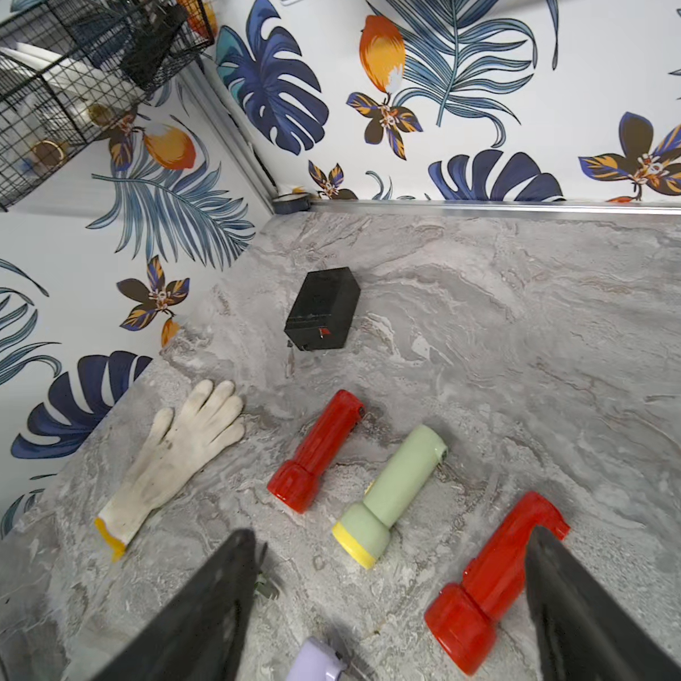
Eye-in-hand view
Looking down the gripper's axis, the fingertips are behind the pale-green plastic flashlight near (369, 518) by 16.0 centimetres.
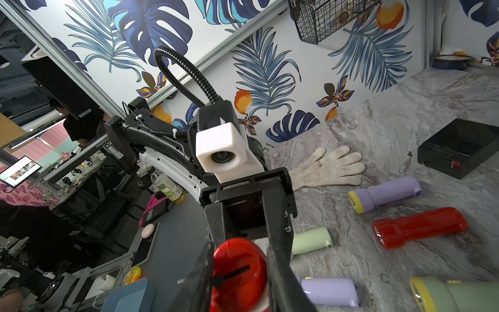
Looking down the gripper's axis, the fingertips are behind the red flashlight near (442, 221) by 14.8 centimetres.
